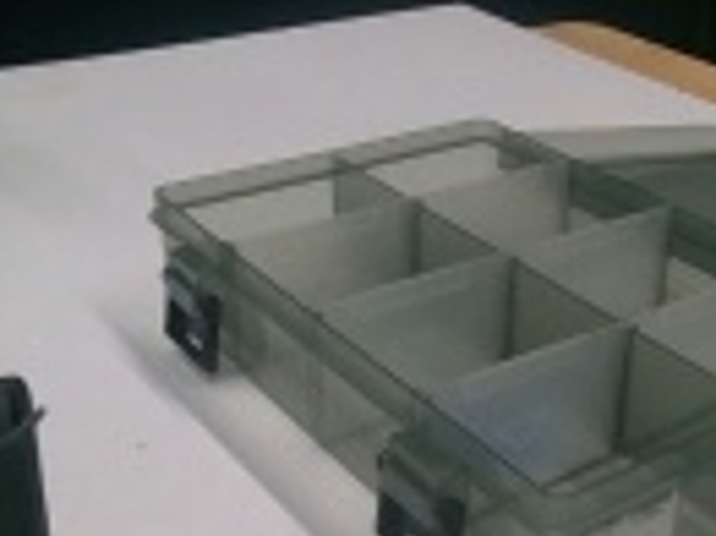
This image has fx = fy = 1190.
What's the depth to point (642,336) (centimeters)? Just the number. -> 29.2
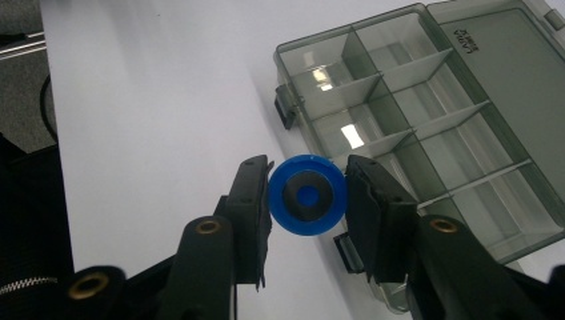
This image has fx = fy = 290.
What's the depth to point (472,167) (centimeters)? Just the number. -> 23.2
